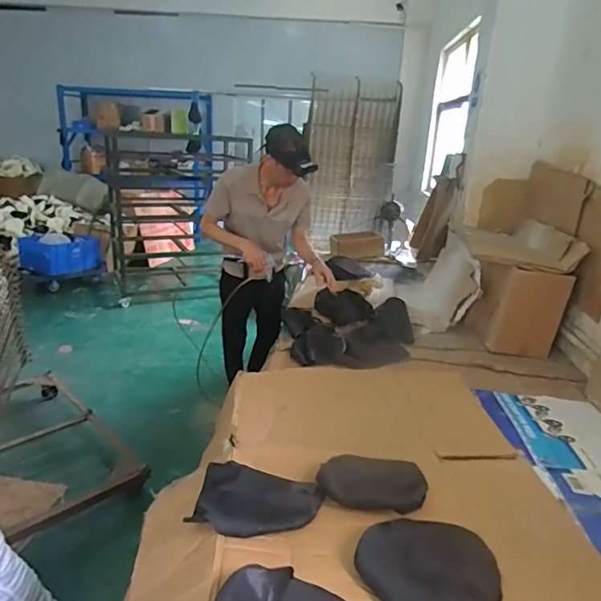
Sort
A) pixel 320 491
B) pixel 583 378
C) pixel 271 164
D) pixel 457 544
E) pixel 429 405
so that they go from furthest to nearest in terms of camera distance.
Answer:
pixel 271 164, pixel 583 378, pixel 429 405, pixel 320 491, pixel 457 544

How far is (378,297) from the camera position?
2418 millimetres

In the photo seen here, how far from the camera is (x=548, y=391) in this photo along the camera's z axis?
170.5cm

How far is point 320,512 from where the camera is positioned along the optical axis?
1.075 metres

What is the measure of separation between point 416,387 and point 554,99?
1.589 metres

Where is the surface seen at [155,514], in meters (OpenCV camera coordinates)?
(-0.336, 0.497, 1.125)

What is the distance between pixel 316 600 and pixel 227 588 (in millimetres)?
163

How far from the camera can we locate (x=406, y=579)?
87.8 cm

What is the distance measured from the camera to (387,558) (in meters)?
0.917

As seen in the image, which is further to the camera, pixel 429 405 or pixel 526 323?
pixel 526 323

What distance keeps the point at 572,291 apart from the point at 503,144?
906mm

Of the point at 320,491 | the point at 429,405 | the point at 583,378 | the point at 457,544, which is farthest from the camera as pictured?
the point at 583,378

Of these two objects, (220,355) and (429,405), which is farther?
(220,355)

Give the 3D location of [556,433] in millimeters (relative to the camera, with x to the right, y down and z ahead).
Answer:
(768, 399, 1455)

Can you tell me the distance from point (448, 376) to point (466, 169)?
138.9 centimetres

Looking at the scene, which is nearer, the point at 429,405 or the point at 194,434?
the point at 429,405

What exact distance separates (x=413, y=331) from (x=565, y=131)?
46.77 inches

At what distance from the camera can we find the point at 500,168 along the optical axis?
2.428 meters

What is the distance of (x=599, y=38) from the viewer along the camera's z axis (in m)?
1.939

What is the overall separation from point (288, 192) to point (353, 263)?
550 millimetres

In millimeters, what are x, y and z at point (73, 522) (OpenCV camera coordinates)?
(-902, 883, 1926)

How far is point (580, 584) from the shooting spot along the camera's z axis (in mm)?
941

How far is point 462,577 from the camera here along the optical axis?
911mm
